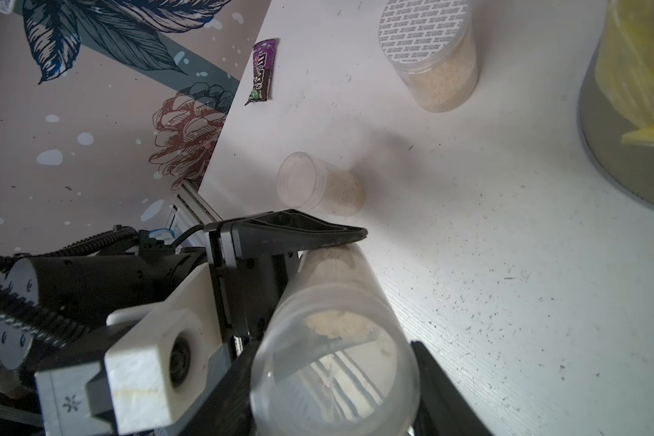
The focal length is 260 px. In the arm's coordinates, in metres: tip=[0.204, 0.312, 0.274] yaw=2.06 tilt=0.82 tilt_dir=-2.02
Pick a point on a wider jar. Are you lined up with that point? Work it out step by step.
Wider jar: pixel (427, 49)
Where the gripper would land if lowered straight down: (337, 354)
Gap right in the image ≈ 0.012 m
Gap up in the image ≈ 0.207 m
Image right, in the arm's axes = (cos(yaw), sin(yaw)) = (cos(2.06), sin(2.06)) = (-0.470, 0.883)
Image up, in the arm's axes = (-sin(yaw), cos(yaw)) = (-0.883, -0.470)
Move = gap right · image right + gap up · image up = 0.012 · (-0.470, 0.883) + 0.207 · (-0.883, -0.470) = (-0.188, -0.087) m
Goal = tip + move = (0.204, 0.312) + (-0.188, -0.087) = (0.016, 0.225) m
Length of the move = √((-0.188)² + (-0.087)²) = 0.207 m
Lined up (within 0.02 m)? 0.207 ≥ 0.02, so no
